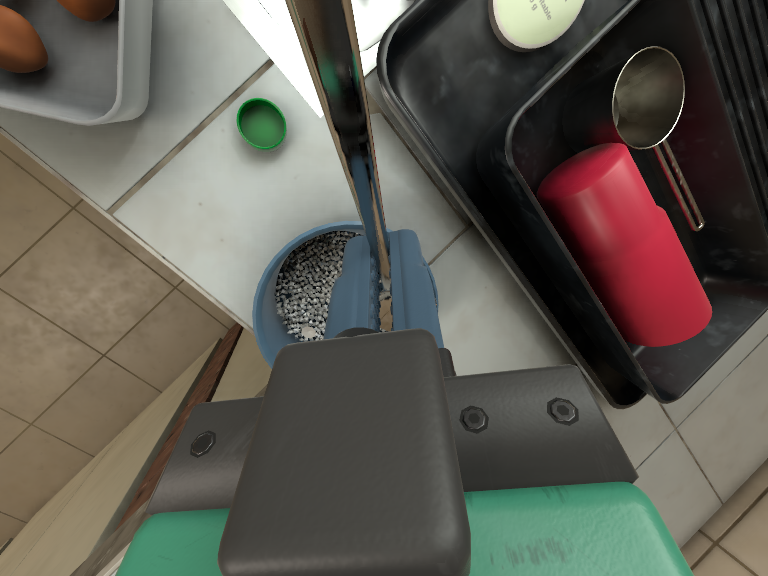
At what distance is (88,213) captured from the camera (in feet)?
3.00

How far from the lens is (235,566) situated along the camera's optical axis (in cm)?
3.0

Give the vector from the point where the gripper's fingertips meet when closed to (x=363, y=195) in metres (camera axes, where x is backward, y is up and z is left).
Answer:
(0.034, 0.013, 0.006)

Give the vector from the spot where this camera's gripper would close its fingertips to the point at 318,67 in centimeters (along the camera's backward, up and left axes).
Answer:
(5.9, 3.2, 1.4)

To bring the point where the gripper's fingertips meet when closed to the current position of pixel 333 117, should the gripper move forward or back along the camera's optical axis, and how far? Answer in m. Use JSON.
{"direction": "back", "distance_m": 0.051}

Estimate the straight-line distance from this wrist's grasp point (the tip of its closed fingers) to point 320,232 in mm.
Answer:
64

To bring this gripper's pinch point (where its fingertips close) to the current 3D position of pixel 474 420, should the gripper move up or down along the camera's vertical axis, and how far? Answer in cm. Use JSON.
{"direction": "down", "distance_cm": 3.7}

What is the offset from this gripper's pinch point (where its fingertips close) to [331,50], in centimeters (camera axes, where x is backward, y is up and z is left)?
(6.2, 3.4, 1.1)

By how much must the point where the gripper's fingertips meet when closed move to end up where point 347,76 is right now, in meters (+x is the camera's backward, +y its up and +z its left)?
(0.058, 0.031, 0.008)

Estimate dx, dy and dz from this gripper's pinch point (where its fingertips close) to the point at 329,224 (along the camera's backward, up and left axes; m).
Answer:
(-0.051, 0.021, 0.030)

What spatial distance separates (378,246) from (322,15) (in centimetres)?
6.3

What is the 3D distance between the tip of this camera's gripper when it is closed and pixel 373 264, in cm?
1.8

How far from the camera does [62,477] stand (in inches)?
41.82

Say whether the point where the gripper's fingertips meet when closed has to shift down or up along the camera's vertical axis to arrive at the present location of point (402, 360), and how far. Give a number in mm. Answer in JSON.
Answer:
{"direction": "down", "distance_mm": 25}

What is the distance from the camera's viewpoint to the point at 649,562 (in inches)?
1.47

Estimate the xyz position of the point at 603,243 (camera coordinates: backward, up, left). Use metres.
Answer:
(-0.234, 0.033, -0.161)

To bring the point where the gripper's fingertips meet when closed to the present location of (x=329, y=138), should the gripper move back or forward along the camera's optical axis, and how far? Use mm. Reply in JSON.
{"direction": "forward", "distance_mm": 100}

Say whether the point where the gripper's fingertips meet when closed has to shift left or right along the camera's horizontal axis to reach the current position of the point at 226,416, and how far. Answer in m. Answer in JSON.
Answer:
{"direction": "left", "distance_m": 0.031}
